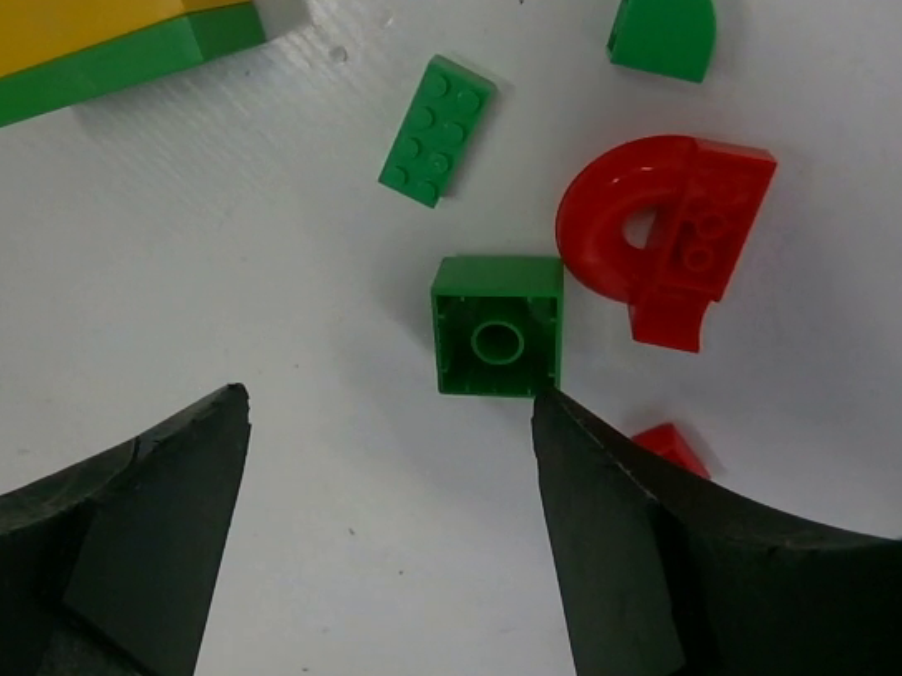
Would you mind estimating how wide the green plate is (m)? 0.016 meters.
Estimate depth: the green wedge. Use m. 0.124 meters.
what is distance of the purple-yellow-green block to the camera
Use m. 0.130 meters.
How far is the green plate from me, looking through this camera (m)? 0.154 meters.
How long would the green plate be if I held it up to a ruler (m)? 0.033 meters.
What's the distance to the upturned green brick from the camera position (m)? 0.168 meters.
